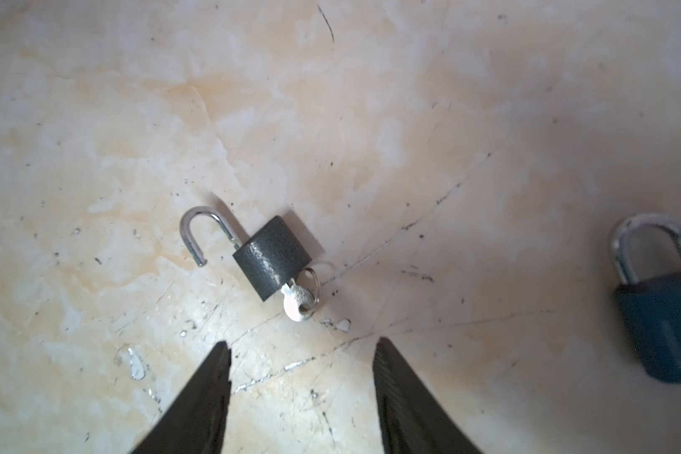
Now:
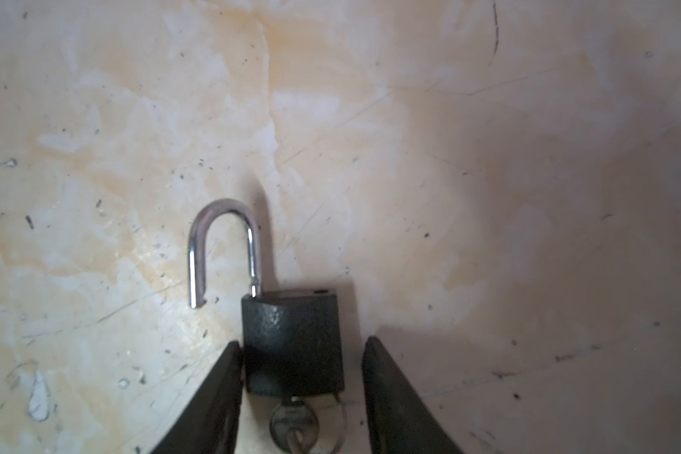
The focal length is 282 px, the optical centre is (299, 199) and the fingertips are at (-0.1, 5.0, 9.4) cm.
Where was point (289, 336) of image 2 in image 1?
[264, 253]
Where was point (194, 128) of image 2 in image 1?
[175, 163]
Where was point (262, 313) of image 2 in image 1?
[245, 252]
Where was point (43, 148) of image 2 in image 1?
[92, 214]
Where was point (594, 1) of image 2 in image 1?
out of view
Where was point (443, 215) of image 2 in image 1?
[337, 147]
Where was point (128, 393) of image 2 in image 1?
[188, 338]
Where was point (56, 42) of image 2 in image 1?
[81, 149]
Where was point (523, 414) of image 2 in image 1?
[430, 245]
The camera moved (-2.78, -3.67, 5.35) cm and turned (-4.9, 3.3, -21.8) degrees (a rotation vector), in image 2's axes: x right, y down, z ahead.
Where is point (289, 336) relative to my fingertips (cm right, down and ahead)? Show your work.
Same point in image 1: (264, 253)
Lens distortion: small
With the camera's turn undone = (264, 253) rotated by (4.9, -3.3, 21.8) degrees = (235, 210)
Shift in y = 210 - 336 = -126 px
Pixels from centre = 210 - 199 = 11 px
Depth = (focal length * move down - pixels from centre * move ahead) / shift = (282 * (-3.67) - 11 * 5.35) / (-126) = (-1034.94 - 58.85) / (-126) = -1093.79 / (-126) = 8.7 cm
Right of the camera ≈ -0.3 cm
Down from the camera ≈ 3.9 cm
From the fingertips = (right, down, depth) - fingertips = (-0.3, 3.9, 8.7) - (-0.1, 5.0, 9.4) = (-0.2, -1.1, -0.7) cm
Between the fingers? maybe
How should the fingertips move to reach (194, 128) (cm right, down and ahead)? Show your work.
Same point in image 1: (175, 163)
Lens distortion: small
With the camera's turn undone = (175, 163) rotated by (4.9, -3.3, 21.8) degrees = (181, 88)
Shift in y = 88 - 128 = -40 px
Pixels from centre = 88 - 199 = -111 px
Depth = (focal length * move down - pixels from centre * move ahead) / shift = (282 * (-3.67) - (-111) * 5.35) / (-40) = (-1034.94 - (-593.85)) / (-40) = -441.09 / (-40) = 11.0 cm
Right of the camera ≈ -4.0 cm
Down from the camera ≈ -2.6 cm
From the fingertips = (right, down, depth) - fingertips = (-4.0, -2.6, 11.0) - (-0.1, 5.0, 9.4) = (-3.9, -7.6, 1.6) cm
Between the fingers? no
